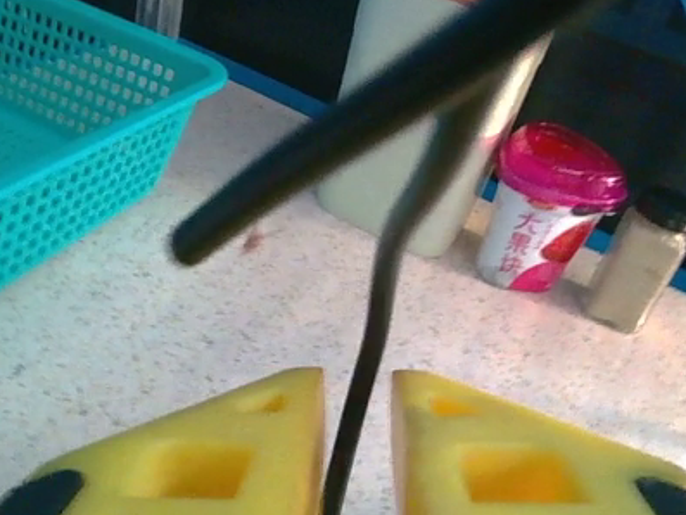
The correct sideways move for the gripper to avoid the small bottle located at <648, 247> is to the left.
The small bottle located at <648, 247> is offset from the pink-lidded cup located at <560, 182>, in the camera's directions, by 0.067m right, 0.047m down and 0.012m forward.
